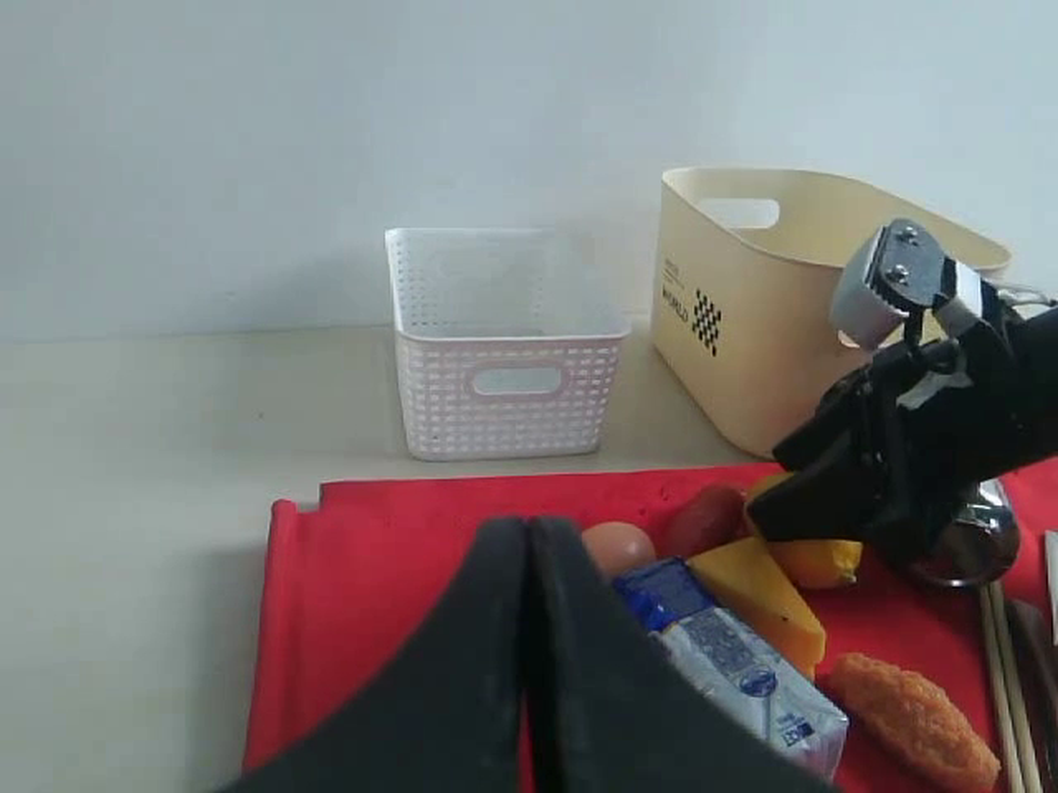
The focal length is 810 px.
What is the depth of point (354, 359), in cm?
63.5
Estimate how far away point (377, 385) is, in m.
0.597
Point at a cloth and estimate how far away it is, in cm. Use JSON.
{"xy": [361, 565], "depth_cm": 41.1}
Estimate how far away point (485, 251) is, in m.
0.667
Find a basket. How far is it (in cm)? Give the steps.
Pixel: (546, 362)
Edge pixels: (397, 345), (623, 335)
Size in the image = √((623 − 397)² + (345 − 335)²) = 226 px
True size ≈ 13.6 cm
Depth = focal length × true size / size in the image = 810 × 13.6 / 226 = 48.7 cm
